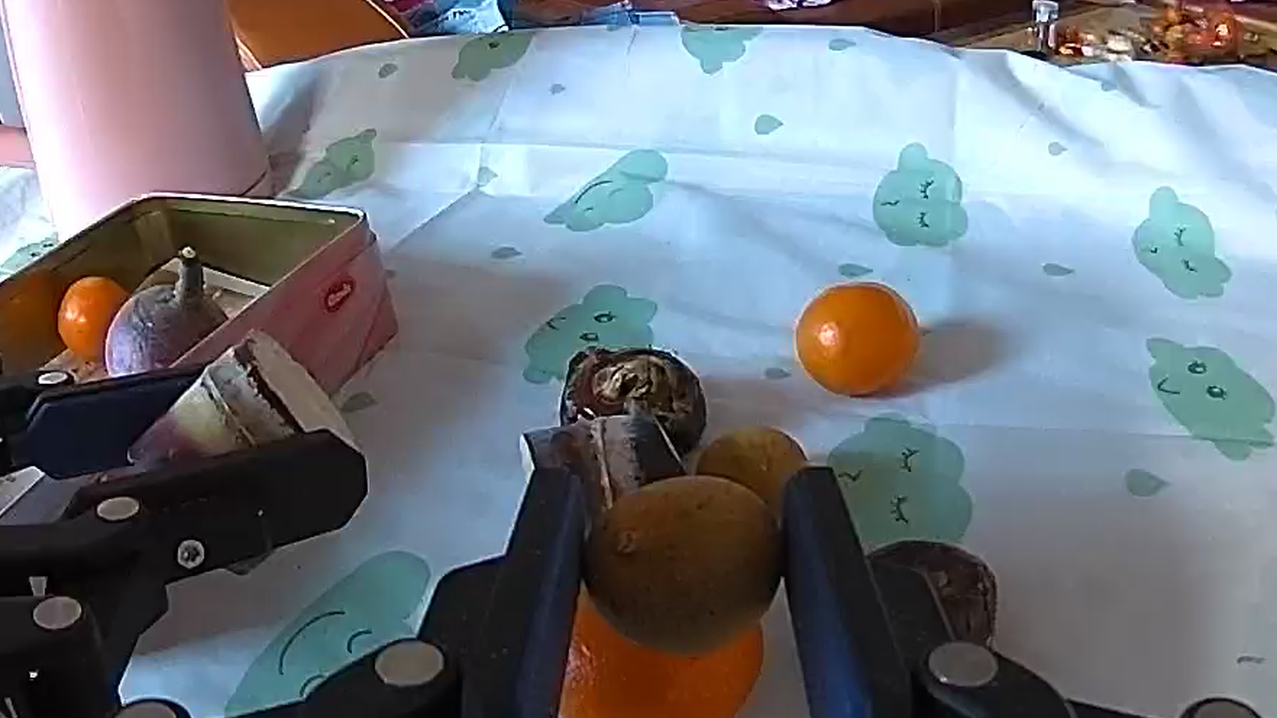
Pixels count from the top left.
Operator: Camera-wise, the pink kettle or the bright orange near (862, 336), which is closer? Answer in a sentence.
Robot: The bright orange is in front.
Operator: the bright orange near (862, 336), width
Give it in centimeters. Tell me briefly.
Robot: Looks like 3.8 cm.
